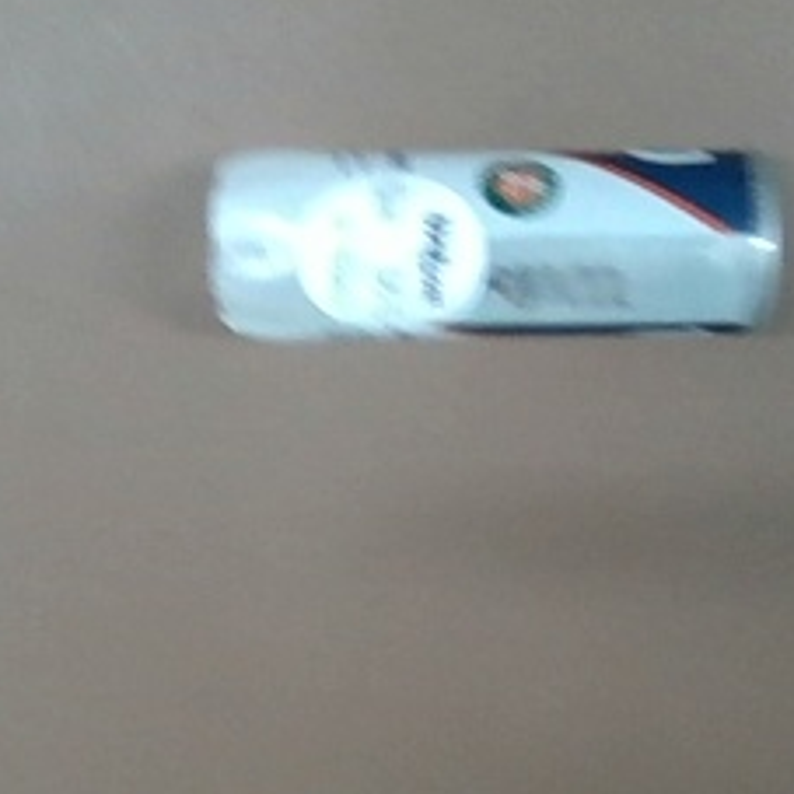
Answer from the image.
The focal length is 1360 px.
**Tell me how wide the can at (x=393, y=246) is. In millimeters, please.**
70 millimeters

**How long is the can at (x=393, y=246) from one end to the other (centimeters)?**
21.5 centimeters

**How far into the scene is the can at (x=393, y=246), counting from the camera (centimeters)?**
51.3 centimeters

